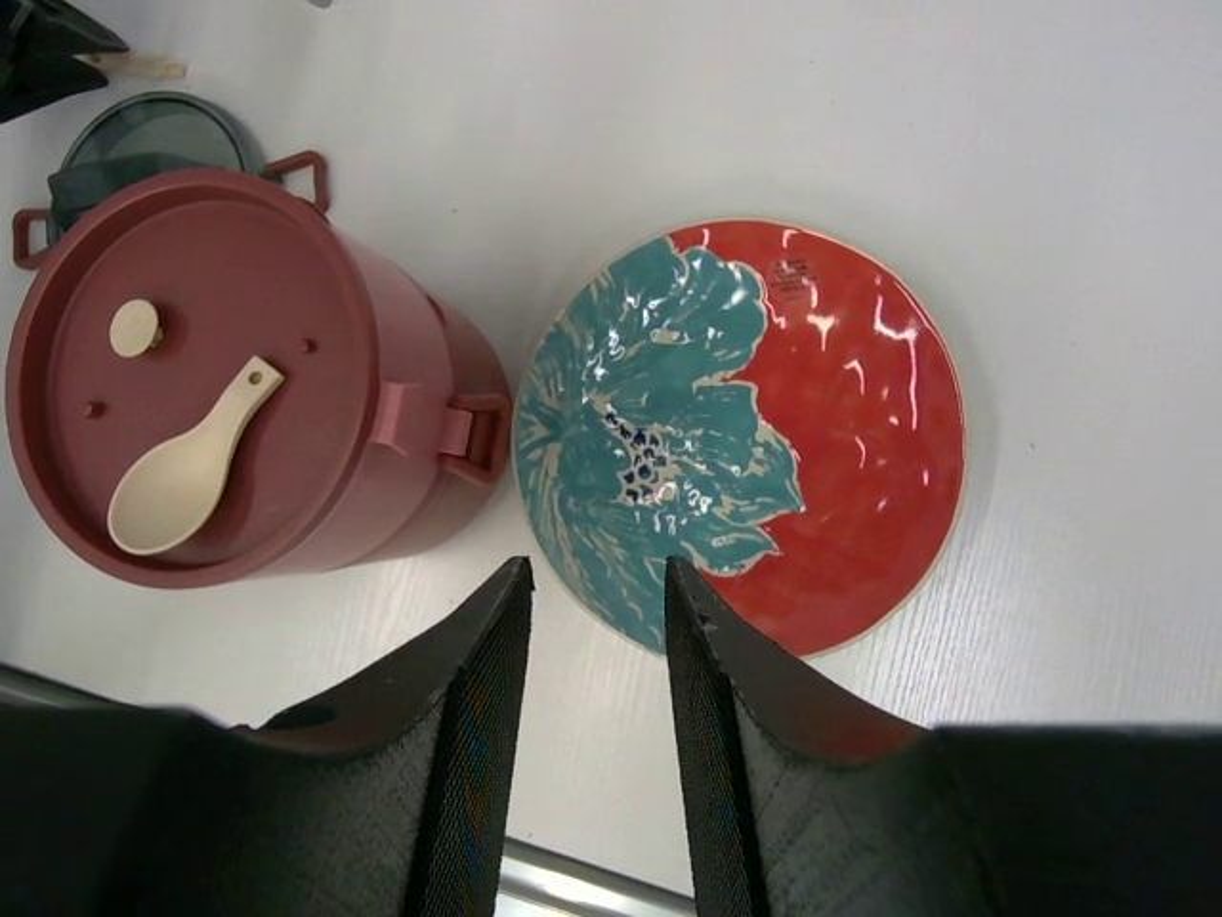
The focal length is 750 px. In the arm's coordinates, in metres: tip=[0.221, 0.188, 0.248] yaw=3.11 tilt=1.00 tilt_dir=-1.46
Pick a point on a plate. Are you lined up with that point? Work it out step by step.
Plate: at (739, 405)
Where the gripper would land if it went straight down: (692, 557)
Offset right in the picture ≈ 0.025 m
Offset up in the picture ≈ 0.074 m
Picture right, in the arm's axes = (cos(yaw), sin(yaw)) = (cos(3.11), sin(3.11)) = (-1.000, 0.032)
Picture up, in the arm's axes = (-sin(yaw), cos(yaw)) = (-0.032, -1.000)
Move = offset right * picture right + offset up * picture up = 0.025 * (-1.000, 0.032) + 0.074 * (-0.032, -1.000) = (-0.027, -0.073) m
Target = tip + move = (0.221, 0.188) + (-0.027, -0.073) = (0.194, 0.115) m
Distance to move = sqrt((-0.027)^2 + (-0.073)^2) = 0.078 m
Lined up (within 0.02 m)? 0.078 >= 0.02, so no
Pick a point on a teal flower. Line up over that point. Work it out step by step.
Teal flower: at (652, 459)
Where the gripper would land if it went straight down: (692, 557)
Offset right in the picture ≈ -0.020 m
Offset up in the picture ≈ 0.048 m
Picture right, in the arm's axes = (cos(yaw), sin(yaw)) = (cos(3.11), sin(3.11)) = (-1.000, 0.032)
Picture up, in the arm's axes = (-sin(yaw), cos(yaw)) = (-0.032, -1.000)
Move = offset right * picture right + offset up * picture up = -0.020 * (-1.000, 0.032) + 0.048 * (-0.032, -1.000) = (0.018, -0.049) m
Target = tip + move = (0.221, 0.188) + (0.018, -0.049) = (0.239, 0.139) m
Distance to move = sqrt(0.018^2 + (-0.049)^2) = 0.052 m
Lined up before moving (within 0.02 m)? 0.052 >= 0.02, so no
